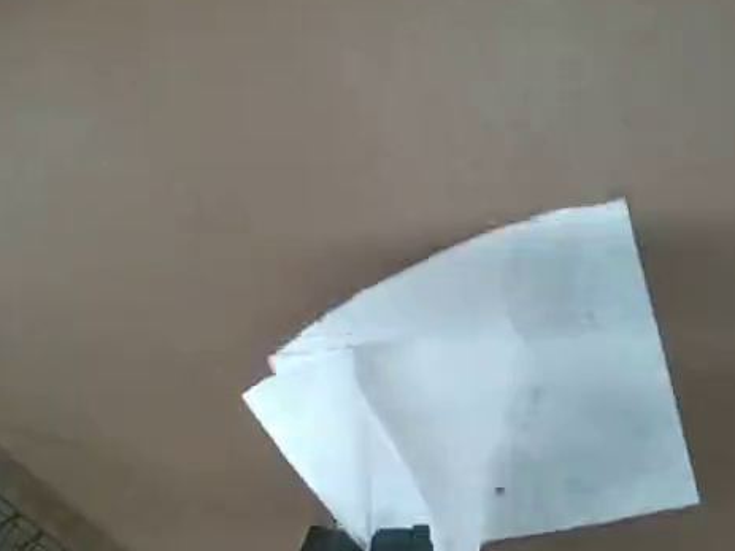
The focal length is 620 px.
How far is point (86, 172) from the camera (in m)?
0.23
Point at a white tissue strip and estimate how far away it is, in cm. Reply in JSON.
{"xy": [486, 399], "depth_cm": 22.3}
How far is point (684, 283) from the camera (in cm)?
19.3
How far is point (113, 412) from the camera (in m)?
0.26
